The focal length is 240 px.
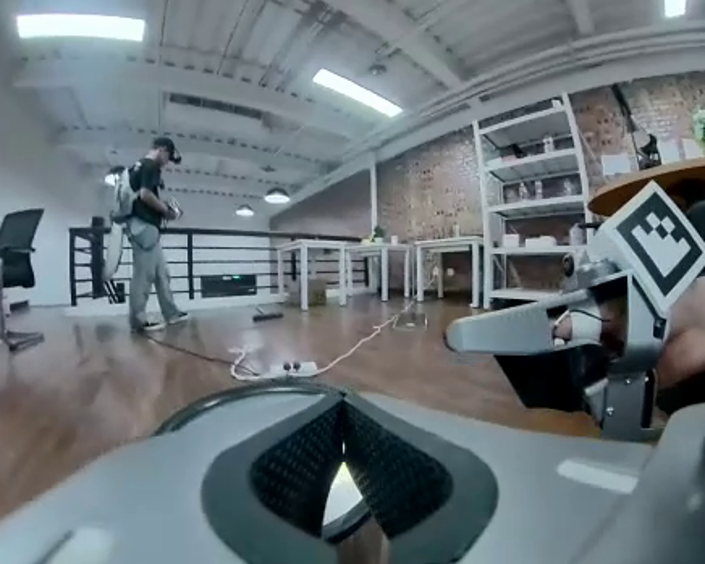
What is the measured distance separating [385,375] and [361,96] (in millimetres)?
2783

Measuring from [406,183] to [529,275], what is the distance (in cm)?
228.9

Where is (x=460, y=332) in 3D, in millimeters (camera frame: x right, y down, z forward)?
(90, 42, 195)

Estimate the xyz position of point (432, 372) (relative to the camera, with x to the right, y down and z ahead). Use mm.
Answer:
(344, 389, 993)

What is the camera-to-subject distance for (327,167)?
532.1 centimetres

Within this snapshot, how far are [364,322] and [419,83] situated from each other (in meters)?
3.190

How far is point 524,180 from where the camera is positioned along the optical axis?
236.9cm

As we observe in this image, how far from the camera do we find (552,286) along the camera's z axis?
7.375ft

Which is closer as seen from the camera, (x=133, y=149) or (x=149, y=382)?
(x=149, y=382)

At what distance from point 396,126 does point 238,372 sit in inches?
150.14

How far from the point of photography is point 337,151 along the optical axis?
4332mm

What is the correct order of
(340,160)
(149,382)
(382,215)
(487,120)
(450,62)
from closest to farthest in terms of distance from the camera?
1. (149,382)
2. (450,62)
3. (487,120)
4. (382,215)
5. (340,160)

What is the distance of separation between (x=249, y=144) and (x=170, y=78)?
2314mm

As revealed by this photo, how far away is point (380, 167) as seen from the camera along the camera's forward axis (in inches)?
161.49

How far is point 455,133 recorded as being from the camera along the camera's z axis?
2996 mm

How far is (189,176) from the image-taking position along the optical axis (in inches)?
196.88

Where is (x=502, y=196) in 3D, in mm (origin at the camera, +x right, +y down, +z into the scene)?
(1790, -1008, 2575)

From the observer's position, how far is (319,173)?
210.10 inches

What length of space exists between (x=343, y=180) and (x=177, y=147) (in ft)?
10.876

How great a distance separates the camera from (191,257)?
8.571ft

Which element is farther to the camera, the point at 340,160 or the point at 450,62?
the point at 340,160

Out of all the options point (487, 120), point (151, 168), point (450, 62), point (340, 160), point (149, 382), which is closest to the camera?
point (149, 382)

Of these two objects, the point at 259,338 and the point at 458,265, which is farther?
the point at 458,265
